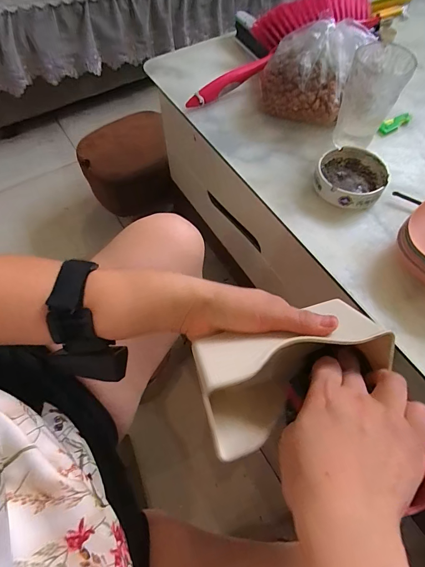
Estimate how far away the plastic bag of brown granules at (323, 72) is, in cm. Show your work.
Opposite edges: (346, 19), (296, 122)
Real span: about 18.9 cm
Span in the image = sqrt((346 - 296)^2 + (122 - 19)^2) = 114 px
Focal length: about 330 px
Depth = focal length * real span / span in the image = 330 * 18.9 / 114 = 54.7 cm
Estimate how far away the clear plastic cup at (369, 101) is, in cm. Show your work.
Opposite edges: (393, 42), (339, 149)
Real span: about 17.6 cm
Span in the image = sqrt((393 - 339)^2 + (149 - 42)^2) = 120 px
Depth = focal length * real span / span in the image = 330 * 17.6 / 120 = 48.4 cm
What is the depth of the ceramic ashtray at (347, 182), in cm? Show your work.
Opposite edges: (313, 178), (389, 178)
Real span: about 11.2 cm
Span in the image = 389 - 313 = 76 px
Depth = focal length * real span / span in the image = 330 * 11.2 / 76 = 48.6 cm
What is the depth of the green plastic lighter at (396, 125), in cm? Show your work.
Opposite edges: (377, 132), (410, 115)
Real span: about 6.3 cm
Span in the image = sqrt((410 - 377)^2 + (132 - 115)^2) = 37 px
Depth = focal length * real span / span in the image = 330 * 6.3 / 37 = 56.2 cm
